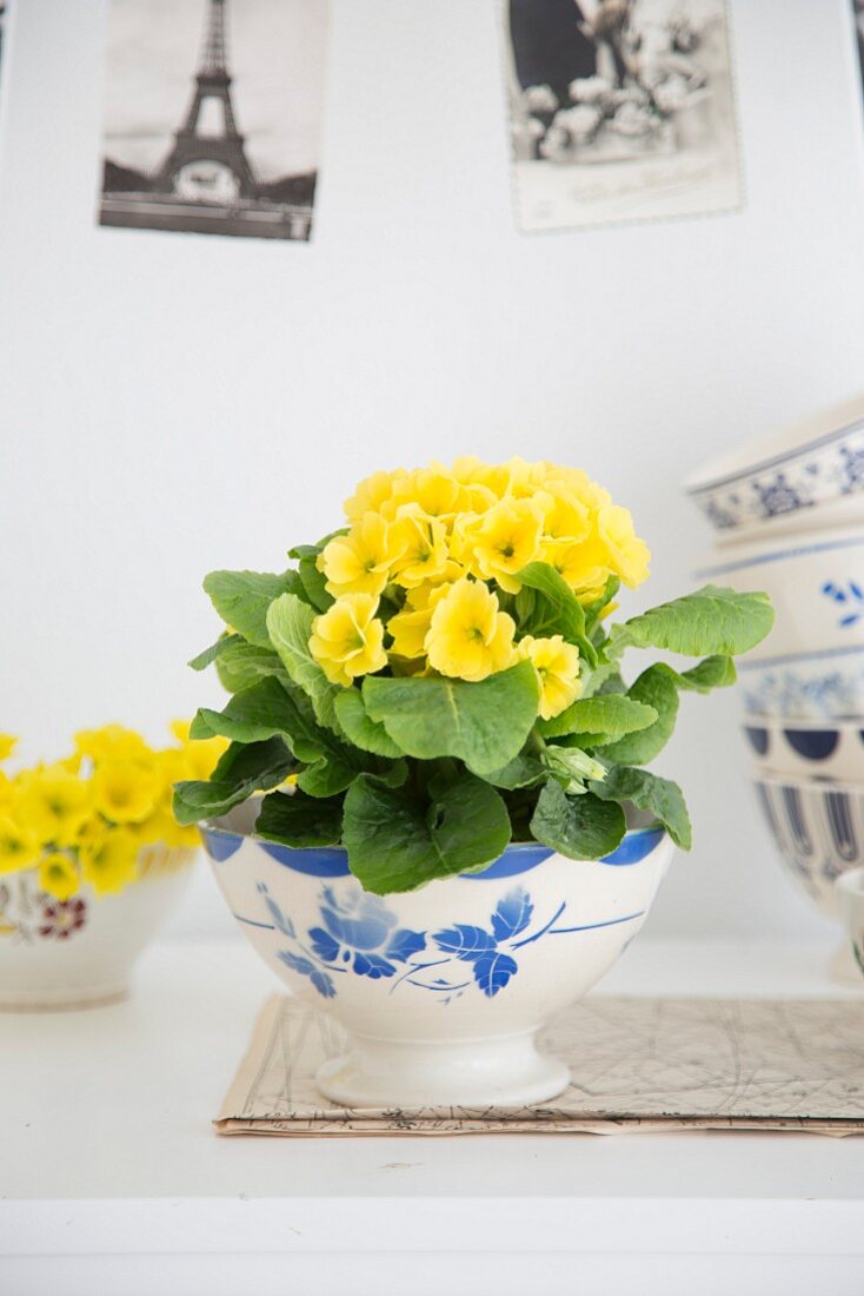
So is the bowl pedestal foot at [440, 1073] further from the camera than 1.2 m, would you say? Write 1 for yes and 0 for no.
0

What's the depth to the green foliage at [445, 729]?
About 55.2 cm.

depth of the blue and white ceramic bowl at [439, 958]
About 58.9 cm.

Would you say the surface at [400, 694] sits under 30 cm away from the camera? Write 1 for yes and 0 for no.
0

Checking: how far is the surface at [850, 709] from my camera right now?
About 75.2 cm.

